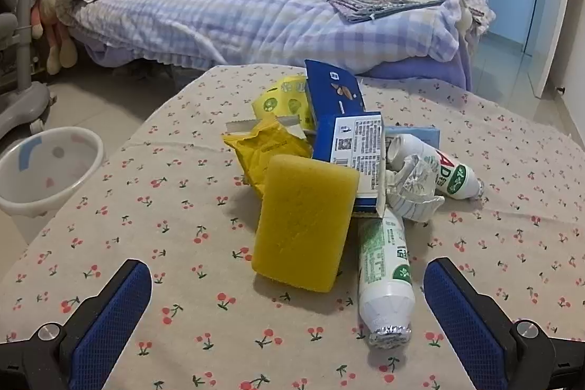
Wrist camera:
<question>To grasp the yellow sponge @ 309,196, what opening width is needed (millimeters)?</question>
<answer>about 59mm</answer>
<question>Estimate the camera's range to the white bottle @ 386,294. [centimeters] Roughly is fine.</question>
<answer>about 19cm</answer>
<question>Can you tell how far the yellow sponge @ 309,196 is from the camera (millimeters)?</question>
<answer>about 212mm</answer>
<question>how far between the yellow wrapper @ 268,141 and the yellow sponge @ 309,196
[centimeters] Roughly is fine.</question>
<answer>about 9cm</answer>
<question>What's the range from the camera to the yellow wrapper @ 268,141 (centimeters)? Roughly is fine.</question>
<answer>about 29cm</answer>
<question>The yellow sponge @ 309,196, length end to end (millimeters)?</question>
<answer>about 87mm</answer>
